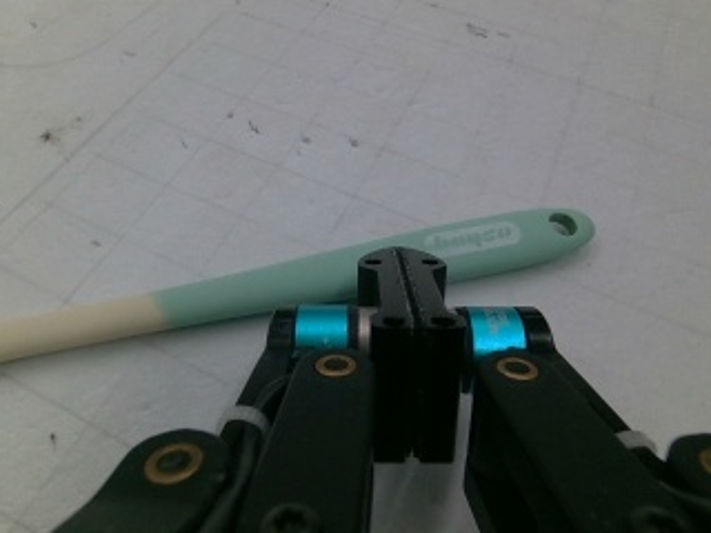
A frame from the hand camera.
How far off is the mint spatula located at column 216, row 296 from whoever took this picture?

11.1 centimeters

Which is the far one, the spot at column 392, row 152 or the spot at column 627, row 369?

the spot at column 392, row 152

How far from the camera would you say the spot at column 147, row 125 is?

14.3 centimeters

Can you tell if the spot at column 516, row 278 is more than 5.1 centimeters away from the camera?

yes

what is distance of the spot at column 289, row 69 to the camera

16.0 centimeters

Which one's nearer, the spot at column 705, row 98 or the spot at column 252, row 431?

the spot at column 252, row 431

